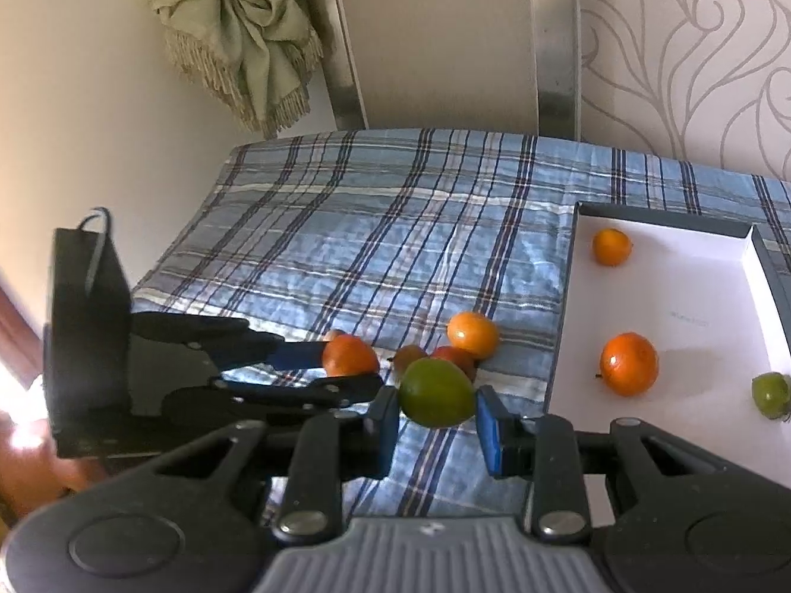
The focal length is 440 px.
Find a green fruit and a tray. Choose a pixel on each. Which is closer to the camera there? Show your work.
Green fruit: at (435, 393), depth ≈ 13.7 cm
Tray: at (699, 289), depth ≈ 32.6 cm
Depths: 13.7 < 32.6
Closer to the camera: green fruit
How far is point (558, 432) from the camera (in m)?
0.09
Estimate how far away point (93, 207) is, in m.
0.47
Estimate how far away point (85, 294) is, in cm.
12.0
